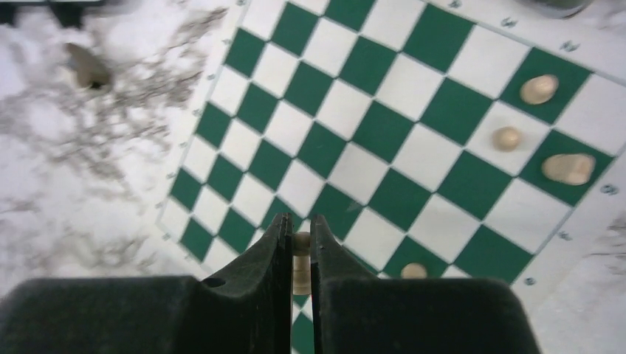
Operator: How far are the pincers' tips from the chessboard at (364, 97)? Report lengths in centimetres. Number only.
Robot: 13.4
